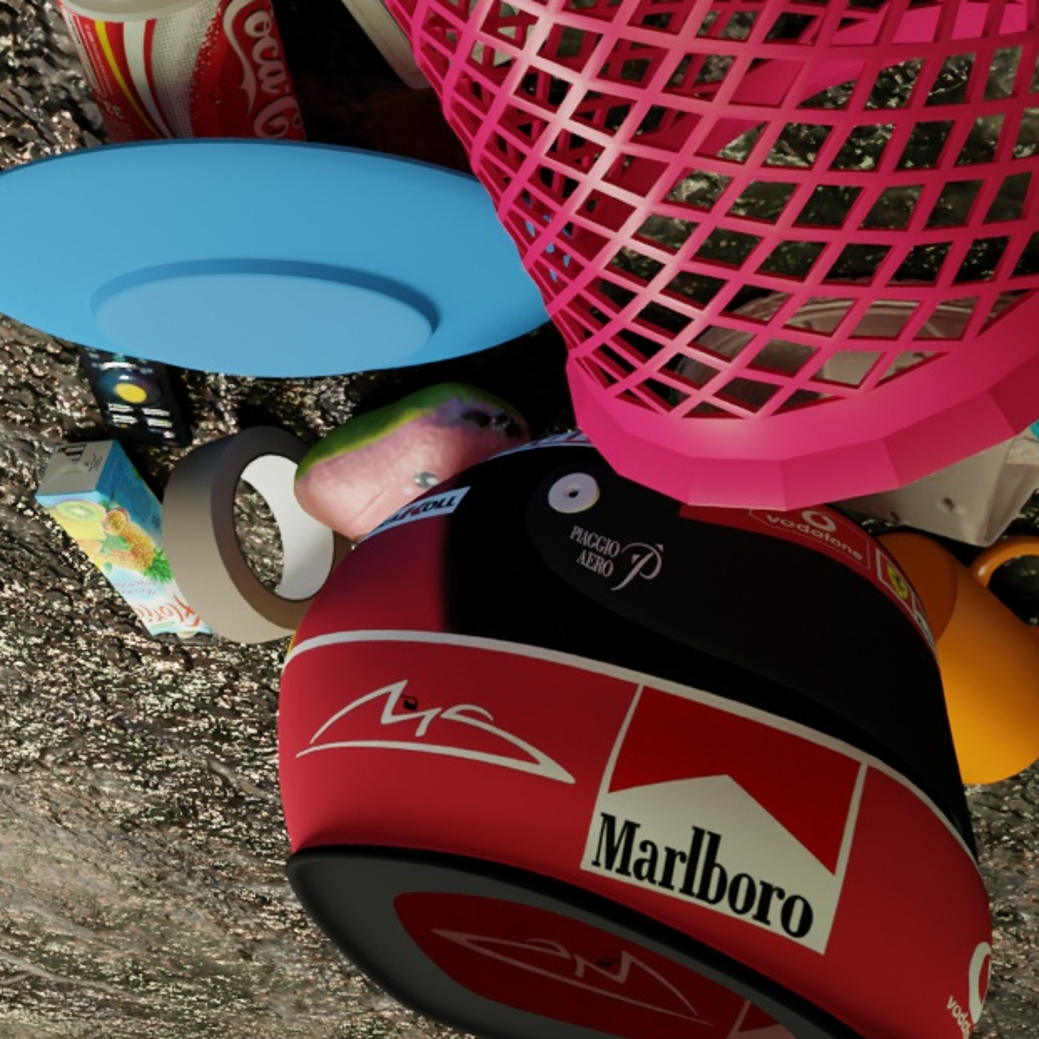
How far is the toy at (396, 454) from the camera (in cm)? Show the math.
Edges: (305, 512), (499, 398)
True span ~ 9.7 cm
Apparent span = sqrt((499 - 305)**2 + (512 - 398)**2) = 225 px
Focal length ~ 1530 px
Distance from the camera = focal length * true span / apparent span = 1530 * 9.7 / 225 = 66.0 cm
